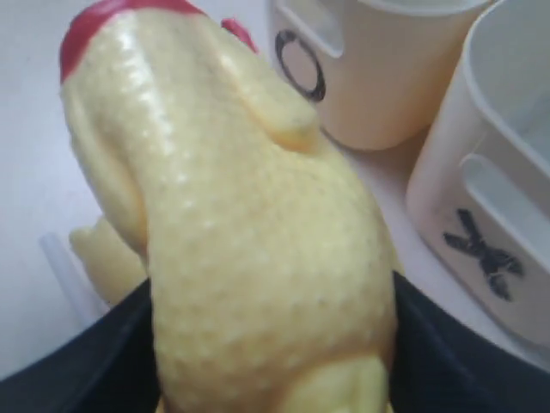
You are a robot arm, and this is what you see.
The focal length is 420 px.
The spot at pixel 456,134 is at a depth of 0.217 metres.
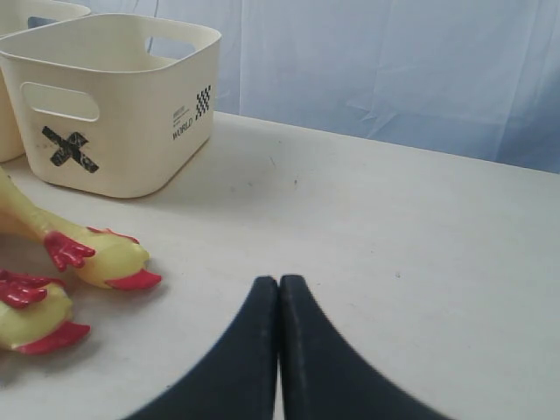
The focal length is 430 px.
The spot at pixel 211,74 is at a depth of 0.542 metres.
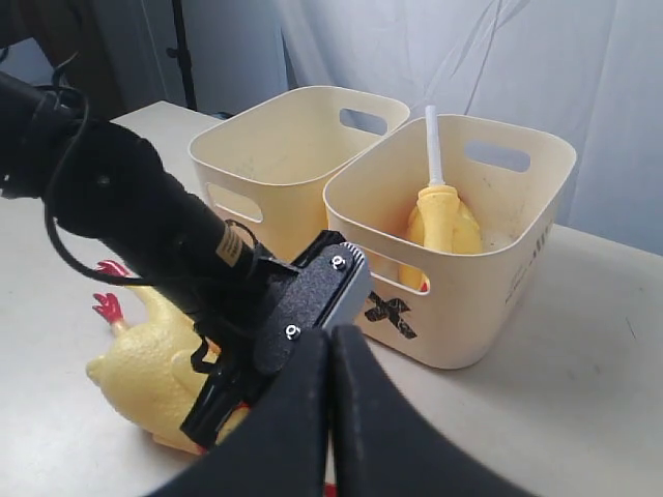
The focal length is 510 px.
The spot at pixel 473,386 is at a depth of 0.444 metres.
